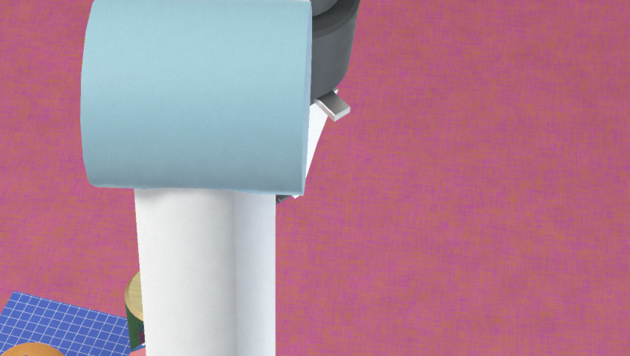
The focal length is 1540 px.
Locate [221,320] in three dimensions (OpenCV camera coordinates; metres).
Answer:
(-0.038, 0.058, 0.623)

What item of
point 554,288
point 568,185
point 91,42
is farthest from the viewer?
point 568,185

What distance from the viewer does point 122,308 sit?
2.324m

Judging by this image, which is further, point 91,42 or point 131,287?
point 131,287

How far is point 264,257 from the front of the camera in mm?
618

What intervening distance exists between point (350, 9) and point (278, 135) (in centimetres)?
37.5

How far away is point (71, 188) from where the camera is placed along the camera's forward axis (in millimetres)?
2504

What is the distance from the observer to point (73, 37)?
9.103 feet

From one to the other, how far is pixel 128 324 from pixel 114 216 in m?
1.138

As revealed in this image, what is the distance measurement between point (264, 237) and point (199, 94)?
0.276ft

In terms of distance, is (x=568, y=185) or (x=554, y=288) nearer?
(x=554, y=288)

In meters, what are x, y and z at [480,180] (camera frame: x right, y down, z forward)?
(0.272, 0.004, 2.527)

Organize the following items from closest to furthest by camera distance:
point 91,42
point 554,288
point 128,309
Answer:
point 91,42 < point 128,309 < point 554,288

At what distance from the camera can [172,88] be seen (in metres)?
0.551

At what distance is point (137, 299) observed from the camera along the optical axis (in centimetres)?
131.7

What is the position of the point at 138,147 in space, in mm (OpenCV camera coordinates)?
(-64, -11, 558)

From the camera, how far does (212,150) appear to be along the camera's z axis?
55.7 centimetres

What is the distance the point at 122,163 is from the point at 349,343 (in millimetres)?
1742

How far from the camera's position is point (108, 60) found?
55.3 cm

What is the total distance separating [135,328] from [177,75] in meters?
0.797

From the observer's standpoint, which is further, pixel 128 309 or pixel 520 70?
pixel 520 70

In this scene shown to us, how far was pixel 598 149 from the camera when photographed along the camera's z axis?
2583 mm

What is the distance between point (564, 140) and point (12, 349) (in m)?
1.453
